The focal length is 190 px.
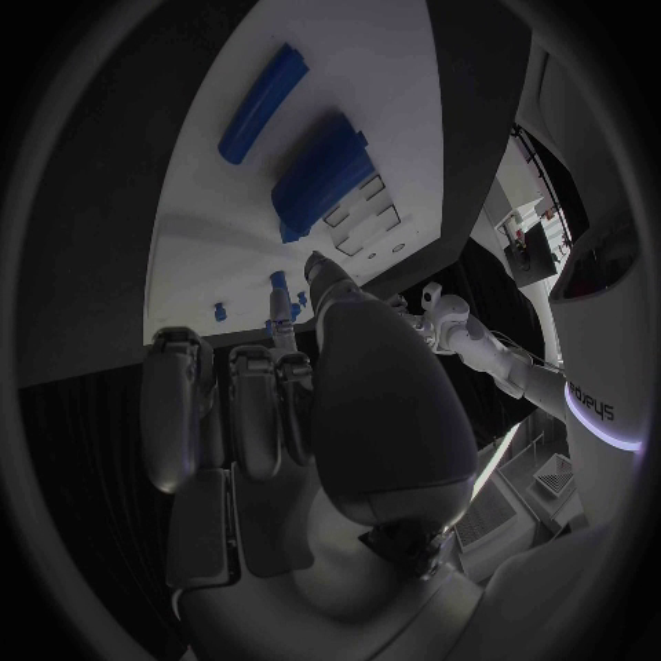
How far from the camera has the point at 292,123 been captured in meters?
0.076

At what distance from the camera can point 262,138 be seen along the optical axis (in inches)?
3.02

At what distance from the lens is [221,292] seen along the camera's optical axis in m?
0.170

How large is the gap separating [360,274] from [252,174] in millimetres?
255

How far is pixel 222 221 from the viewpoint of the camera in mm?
112

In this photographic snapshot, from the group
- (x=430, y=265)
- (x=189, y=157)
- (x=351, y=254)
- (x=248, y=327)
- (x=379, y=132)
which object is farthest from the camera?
(x=430, y=265)

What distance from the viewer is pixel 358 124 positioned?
8.8cm

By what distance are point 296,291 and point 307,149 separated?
21.8 cm

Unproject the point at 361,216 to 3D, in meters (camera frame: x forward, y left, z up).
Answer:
(0.155, -0.032, 0.082)

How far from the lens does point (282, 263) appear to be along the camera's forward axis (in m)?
0.179

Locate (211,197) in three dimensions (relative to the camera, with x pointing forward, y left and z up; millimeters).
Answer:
(92, 72, 67)

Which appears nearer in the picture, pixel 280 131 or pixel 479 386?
pixel 280 131

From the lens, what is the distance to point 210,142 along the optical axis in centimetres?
6.4

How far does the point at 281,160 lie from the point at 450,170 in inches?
7.21

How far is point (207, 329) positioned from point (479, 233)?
1.692m

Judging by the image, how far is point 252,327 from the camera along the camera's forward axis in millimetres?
366

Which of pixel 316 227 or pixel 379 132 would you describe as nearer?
pixel 379 132

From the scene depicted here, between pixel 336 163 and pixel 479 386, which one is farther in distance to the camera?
pixel 479 386

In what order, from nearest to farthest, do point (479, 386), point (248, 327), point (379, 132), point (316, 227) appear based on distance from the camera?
point (379, 132) < point (316, 227) < point (248, 327) < point (479, 386)

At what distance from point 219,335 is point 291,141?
0.323 m

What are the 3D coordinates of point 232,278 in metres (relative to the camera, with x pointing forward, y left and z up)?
(0.160, 0.089, 0.039)

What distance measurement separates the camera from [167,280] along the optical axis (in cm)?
11.2

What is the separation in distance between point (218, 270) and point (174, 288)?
0.042 metres
